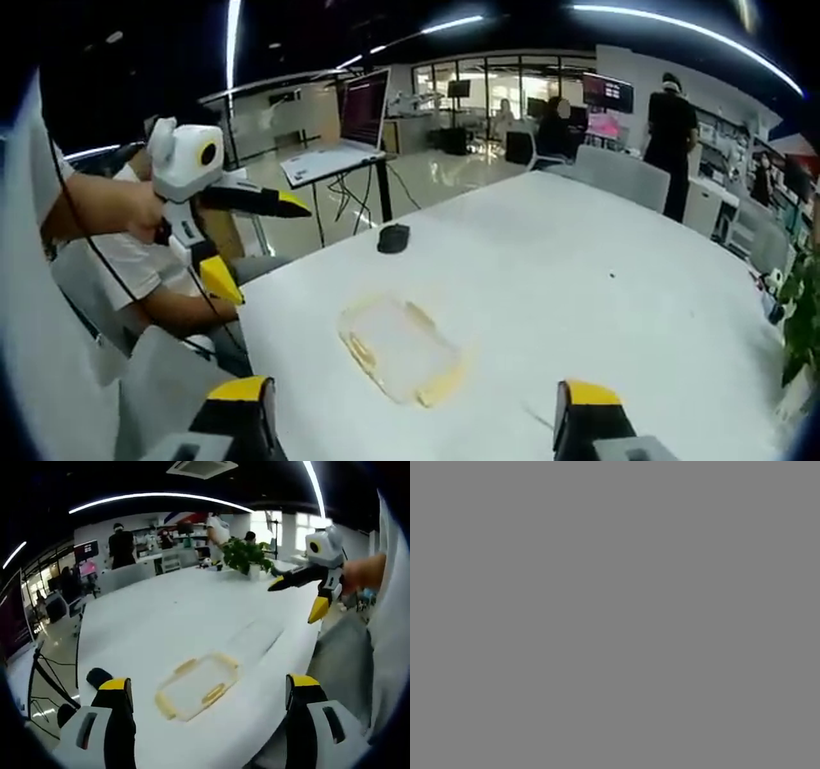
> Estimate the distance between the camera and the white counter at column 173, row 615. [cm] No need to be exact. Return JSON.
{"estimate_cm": 54}
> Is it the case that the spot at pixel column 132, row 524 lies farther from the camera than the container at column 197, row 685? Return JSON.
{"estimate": true}
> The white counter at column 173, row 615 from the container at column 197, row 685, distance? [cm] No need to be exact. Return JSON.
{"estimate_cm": 33}
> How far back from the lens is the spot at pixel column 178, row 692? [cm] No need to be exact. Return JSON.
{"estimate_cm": 26}
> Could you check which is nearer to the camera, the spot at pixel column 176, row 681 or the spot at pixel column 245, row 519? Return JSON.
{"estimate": "spot at pixel column 176, row 681"}
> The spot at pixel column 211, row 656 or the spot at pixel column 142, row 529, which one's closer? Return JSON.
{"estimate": "spot at pixel column 211, row 656"}
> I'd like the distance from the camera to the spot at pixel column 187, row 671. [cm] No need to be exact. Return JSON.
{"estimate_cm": 31}
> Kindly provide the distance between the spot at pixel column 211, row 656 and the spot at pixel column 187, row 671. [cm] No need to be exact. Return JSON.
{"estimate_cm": 8}
